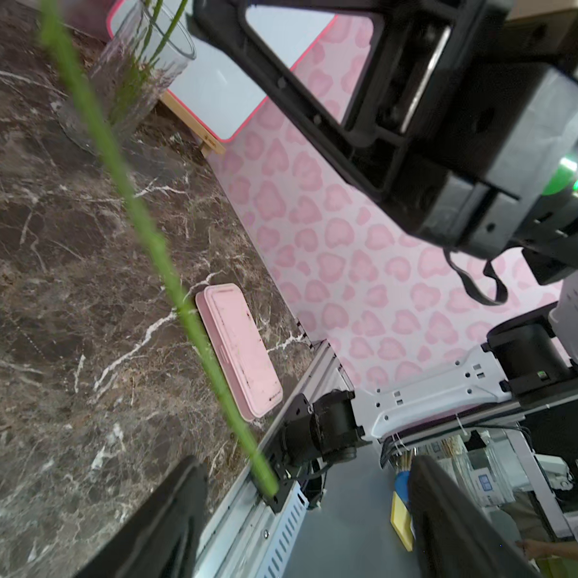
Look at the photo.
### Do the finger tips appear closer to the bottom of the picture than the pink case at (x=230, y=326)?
yes

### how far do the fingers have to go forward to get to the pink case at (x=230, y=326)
36.4 centimeters

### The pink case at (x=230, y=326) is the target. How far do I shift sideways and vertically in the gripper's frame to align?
12.1 centimeters left and 19.0 centimeters down

